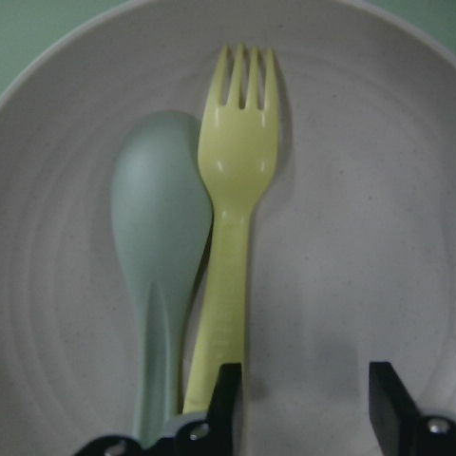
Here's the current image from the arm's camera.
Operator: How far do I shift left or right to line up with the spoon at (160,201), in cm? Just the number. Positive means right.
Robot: -5.2
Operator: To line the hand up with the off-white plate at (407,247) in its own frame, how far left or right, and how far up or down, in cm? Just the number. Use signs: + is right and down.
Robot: [3.7, -5.1]
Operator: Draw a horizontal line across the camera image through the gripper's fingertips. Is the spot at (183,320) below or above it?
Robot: above
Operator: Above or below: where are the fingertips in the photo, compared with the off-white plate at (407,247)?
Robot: below
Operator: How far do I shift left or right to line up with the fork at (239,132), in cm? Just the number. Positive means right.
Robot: -2.3
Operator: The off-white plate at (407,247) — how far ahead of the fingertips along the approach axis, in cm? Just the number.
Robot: 0.6
